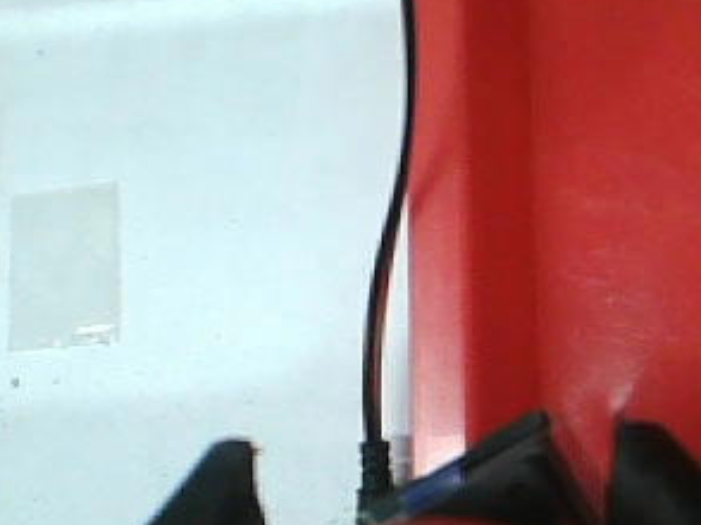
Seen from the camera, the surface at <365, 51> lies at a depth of 29 cm.
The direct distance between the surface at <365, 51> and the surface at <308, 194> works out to 4 cm.
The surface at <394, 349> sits 28 cm from the camera.
